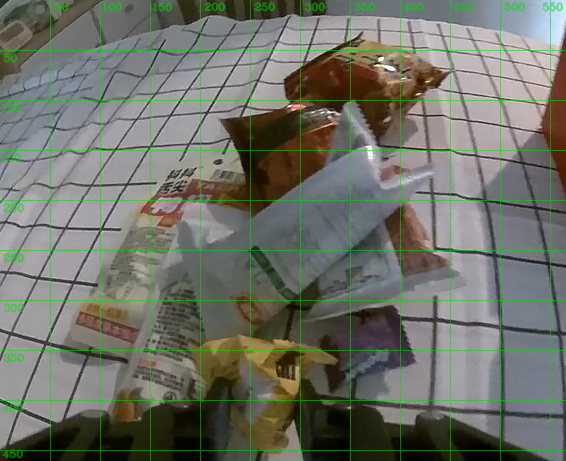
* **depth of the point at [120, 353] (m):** 0.21
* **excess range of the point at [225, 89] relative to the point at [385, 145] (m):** 0.09
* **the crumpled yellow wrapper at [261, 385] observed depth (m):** 0.12
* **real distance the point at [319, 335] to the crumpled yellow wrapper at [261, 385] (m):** 0.09
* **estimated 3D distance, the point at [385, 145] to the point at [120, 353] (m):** 0.23
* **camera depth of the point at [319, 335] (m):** 0.21
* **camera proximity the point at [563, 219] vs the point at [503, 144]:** point at [563, 219]
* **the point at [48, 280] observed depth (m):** 0.26
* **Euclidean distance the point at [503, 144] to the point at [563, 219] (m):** 0.08
